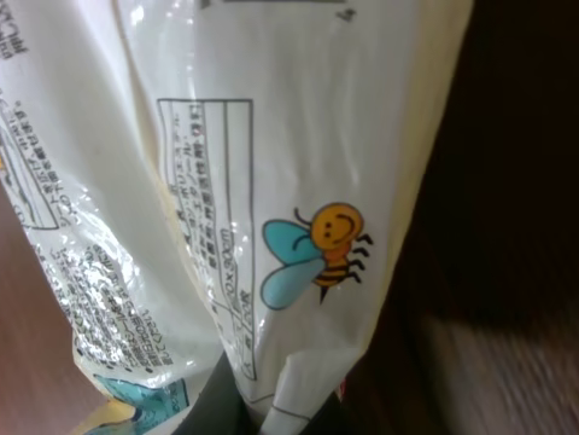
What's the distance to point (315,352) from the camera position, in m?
Around 0.067 metres.
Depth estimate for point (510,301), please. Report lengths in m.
Around 0.090 metres.
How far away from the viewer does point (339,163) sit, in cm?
Around 6.1 centimetres.
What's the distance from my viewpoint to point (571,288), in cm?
Around 8.5 centimetres.
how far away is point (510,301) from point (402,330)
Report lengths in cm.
Around 2.6 centimetres.
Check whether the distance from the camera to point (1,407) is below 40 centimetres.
Yep.
